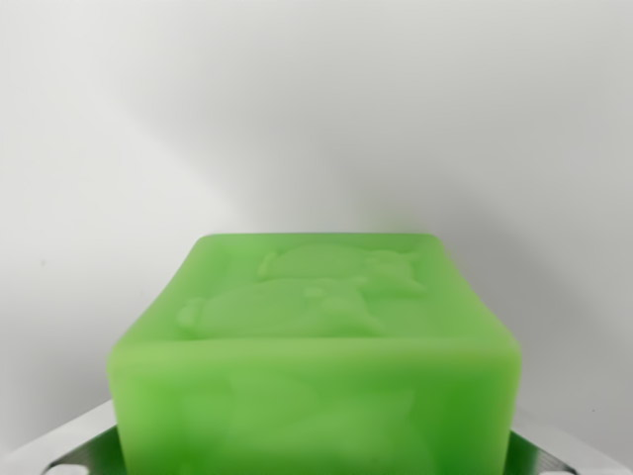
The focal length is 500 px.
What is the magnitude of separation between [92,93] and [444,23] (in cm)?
7.4

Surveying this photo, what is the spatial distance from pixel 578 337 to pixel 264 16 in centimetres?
10.1

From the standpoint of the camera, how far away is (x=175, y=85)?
0.343 ft

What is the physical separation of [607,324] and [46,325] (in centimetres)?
13.3

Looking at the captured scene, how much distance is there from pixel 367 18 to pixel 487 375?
0.072 meters

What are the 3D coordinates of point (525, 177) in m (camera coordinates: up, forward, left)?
(0.013, 0.110, -0.044)

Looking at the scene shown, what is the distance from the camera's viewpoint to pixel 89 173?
0.110 meters

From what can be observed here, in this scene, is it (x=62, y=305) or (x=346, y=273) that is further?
(x=62, y=305)

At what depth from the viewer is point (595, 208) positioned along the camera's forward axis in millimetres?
111

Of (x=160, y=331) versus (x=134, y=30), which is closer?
(x=160, y=331)

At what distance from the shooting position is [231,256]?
99mm

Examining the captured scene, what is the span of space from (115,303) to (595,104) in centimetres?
11.5

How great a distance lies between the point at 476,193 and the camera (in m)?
0.111

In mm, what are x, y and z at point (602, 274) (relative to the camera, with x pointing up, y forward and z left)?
(-8, 116, -64)

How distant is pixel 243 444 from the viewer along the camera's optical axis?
73 millimetres

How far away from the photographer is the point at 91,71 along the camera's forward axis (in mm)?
104

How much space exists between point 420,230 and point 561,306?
0.126ft

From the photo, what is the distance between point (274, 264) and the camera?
0.310ft

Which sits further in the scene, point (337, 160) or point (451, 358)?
point (337, 160)

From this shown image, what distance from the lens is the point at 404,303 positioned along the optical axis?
0.265 ft

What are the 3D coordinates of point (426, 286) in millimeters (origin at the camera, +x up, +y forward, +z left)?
(-8, 87, -18)

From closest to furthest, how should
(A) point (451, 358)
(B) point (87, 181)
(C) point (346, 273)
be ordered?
(A) point (451, 358), (C) point (346, 273), (B) point (87, 181)

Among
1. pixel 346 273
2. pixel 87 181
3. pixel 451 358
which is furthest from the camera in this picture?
pixel 87 181
